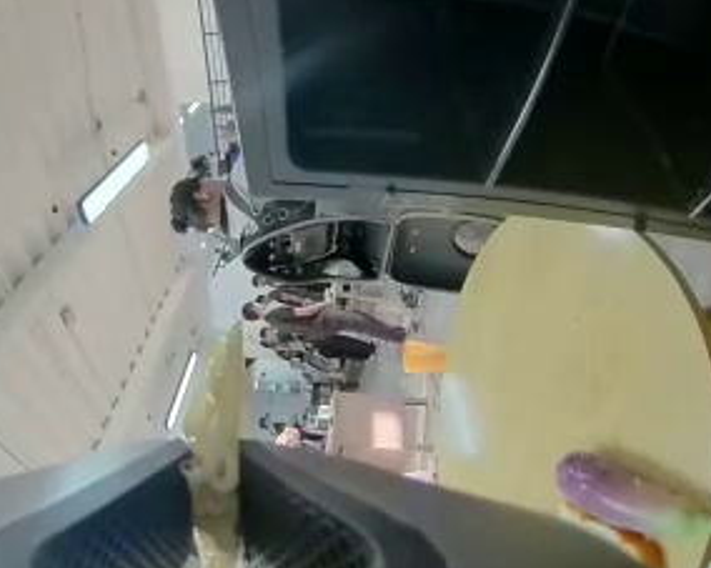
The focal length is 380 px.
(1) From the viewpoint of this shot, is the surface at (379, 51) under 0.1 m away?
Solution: Nope
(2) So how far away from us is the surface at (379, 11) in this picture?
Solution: ~0.18 m
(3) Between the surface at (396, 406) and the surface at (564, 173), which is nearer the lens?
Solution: The surface at (564, 173)
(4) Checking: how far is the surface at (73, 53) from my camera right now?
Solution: ~2.05 m
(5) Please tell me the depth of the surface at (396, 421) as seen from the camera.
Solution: ~2.92 m
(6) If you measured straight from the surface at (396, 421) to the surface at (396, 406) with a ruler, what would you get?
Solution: ~0.13 m
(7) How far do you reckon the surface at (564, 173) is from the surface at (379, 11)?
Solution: ~0.18 m
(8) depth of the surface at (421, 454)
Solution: ~2.84 m
